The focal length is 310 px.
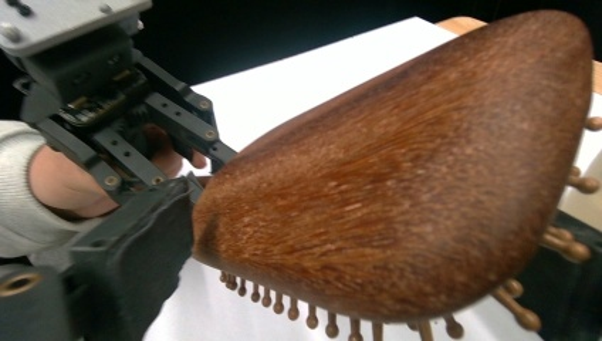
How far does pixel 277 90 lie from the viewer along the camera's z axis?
0.41 meters

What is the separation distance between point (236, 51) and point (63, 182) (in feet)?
2.23

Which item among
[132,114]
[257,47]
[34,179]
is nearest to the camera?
[132,114]

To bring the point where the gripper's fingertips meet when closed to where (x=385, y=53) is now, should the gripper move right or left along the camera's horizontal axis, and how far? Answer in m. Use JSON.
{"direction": "right", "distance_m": 0.115}

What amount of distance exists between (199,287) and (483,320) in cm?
19.3

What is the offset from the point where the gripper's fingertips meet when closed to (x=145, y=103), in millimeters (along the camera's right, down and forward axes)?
(-101, -46, 70)

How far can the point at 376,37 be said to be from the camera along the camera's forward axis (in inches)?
19.20

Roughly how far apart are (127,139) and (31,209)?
0.330 ft

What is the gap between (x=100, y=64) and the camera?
160mm

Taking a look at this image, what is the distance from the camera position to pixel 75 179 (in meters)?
0.19

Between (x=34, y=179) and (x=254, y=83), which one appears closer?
(x=34, y=179)

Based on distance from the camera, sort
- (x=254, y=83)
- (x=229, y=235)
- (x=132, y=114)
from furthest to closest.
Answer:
(x=254, y=83)
(x=132, y=114)
(x=229, y=235)

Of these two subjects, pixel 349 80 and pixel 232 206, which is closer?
pixel 232 206

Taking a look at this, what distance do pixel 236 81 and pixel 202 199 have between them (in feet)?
1.18

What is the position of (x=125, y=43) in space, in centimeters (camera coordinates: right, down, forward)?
(-9.3, -6.7, 16.3)

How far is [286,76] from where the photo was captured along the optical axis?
17.35 inches

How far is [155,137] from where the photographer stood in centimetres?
20.7

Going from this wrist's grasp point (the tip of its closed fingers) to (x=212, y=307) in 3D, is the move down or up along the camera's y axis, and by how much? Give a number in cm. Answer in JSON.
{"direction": "down", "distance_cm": 9.1}

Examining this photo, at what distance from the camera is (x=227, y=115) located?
1.277ft

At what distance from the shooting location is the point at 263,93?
0.42 m

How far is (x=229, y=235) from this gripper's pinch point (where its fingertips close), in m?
0.04

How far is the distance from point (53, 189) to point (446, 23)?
23.36 inches

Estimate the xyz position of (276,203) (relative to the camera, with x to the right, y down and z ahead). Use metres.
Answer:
(-0.007, 0.009, 0.084)

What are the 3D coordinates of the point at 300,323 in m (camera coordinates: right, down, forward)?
(0.000, 0.101, 0.204)

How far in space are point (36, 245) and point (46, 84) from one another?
0.17m

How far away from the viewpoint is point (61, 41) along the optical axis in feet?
0.45
